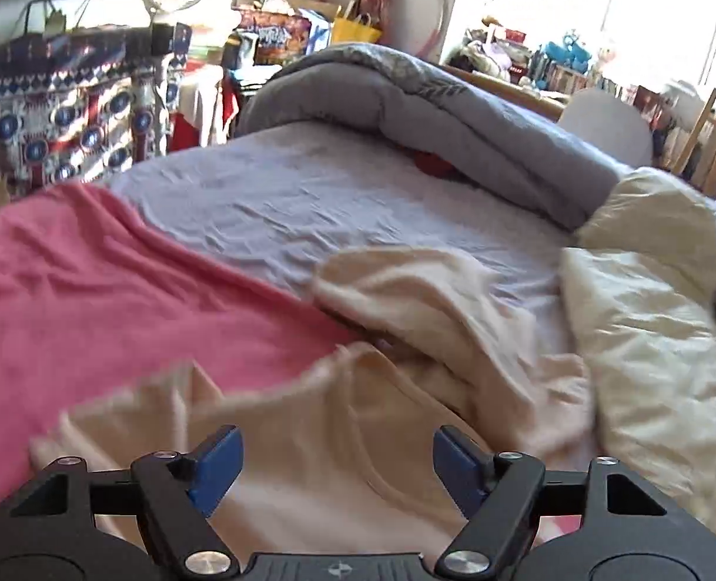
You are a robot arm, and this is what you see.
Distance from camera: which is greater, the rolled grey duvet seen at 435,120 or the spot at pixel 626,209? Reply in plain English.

Out of the rolled grey duvet seen at 435,120 and the spot at pixel 626,209, the one further from the camera is the rolled grey duvet seen at 435,120.

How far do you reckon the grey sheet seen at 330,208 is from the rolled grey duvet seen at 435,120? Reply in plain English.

The estimated distance from the rolled grey duvet seen at 435,120 to the grey sheet seen at 330,208 is 363 mm.

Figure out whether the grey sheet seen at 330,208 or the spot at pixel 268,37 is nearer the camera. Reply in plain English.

Between the grey sheet seen at 330,208 and the spot at pixel 268,37, the nearer to the camera turns out to be the grey sheet seen at 330,208.

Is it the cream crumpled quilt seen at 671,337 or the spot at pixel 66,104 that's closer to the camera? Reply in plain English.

For the cream crumpled quilt seen at 671,337 versus the spot at pixel 66,104, closer to the camera is the cream crumpled quilt seen at 671,337.

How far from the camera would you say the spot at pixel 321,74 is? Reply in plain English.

In this image, the depth of the spot at pixel 321,74 is roughly 830 mm.

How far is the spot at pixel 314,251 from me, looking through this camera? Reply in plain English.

The spot at pixel 314,251 lies at roughly 461 mm from the camera.

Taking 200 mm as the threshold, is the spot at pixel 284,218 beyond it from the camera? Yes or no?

Yes

